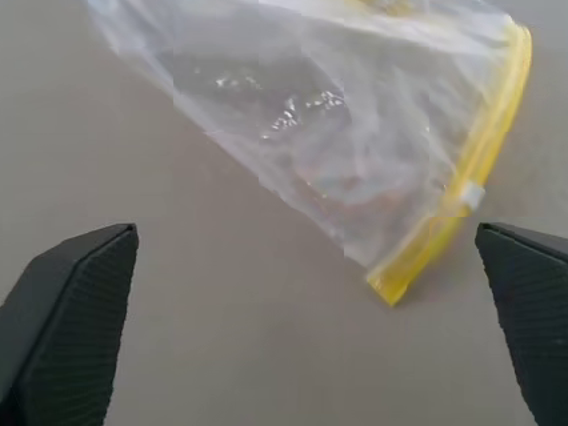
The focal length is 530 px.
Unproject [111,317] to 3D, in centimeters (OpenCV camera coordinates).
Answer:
(-2.8, 1.7, 8.5)

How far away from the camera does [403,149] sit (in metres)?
0.197

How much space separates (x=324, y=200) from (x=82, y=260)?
0.351 feet

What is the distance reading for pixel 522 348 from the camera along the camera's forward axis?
8.8 cm

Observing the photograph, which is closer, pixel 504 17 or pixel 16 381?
pixel 16 381

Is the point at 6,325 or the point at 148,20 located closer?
the point at 6,325

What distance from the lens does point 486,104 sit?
227 mm

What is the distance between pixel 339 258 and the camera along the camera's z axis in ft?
0.535

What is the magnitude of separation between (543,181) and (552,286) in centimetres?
15.8

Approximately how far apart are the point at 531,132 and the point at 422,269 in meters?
0.112

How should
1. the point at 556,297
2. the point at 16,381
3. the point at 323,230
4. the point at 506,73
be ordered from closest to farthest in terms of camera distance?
the point at 16,381 → the point at 556,297 → the point at 323,230 → the point at 506,73

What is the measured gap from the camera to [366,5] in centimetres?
24.9

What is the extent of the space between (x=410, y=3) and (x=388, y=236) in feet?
0.478

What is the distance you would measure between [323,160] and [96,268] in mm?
115

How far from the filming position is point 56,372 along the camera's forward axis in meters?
0.064

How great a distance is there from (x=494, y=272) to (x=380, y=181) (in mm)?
86

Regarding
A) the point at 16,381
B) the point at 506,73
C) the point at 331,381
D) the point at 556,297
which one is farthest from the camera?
the point at 506,73

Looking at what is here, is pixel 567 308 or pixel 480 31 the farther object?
pixel 480 31

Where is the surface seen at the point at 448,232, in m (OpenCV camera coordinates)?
(0.055, 0.006, 0.181)

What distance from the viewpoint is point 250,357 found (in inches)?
4.41

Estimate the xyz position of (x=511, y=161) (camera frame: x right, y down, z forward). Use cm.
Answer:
(9.4, -2.1, 22.1)

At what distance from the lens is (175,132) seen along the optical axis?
0.171 meters

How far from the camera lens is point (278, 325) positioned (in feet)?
0.426
